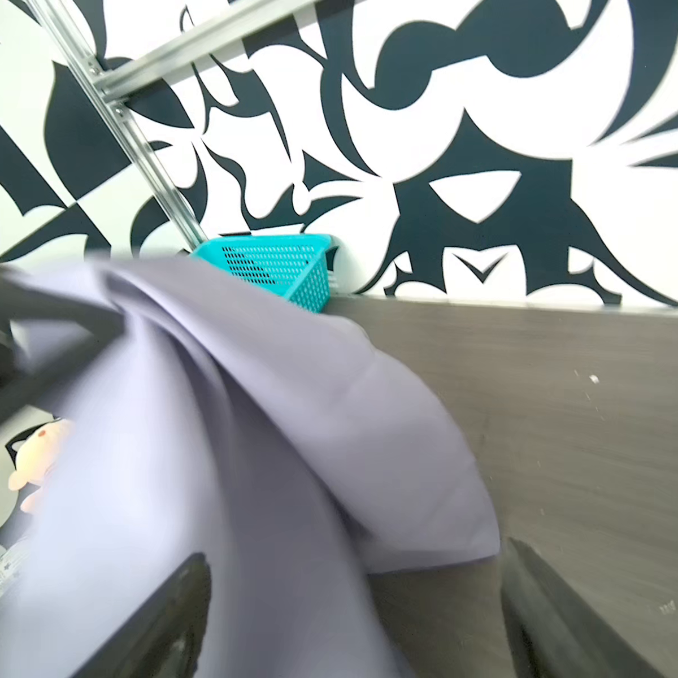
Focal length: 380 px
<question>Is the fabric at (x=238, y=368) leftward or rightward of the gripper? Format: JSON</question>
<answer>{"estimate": "left"}</answer>
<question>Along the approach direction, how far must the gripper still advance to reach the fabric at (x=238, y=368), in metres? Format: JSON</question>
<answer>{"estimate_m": 0.086}</answer>
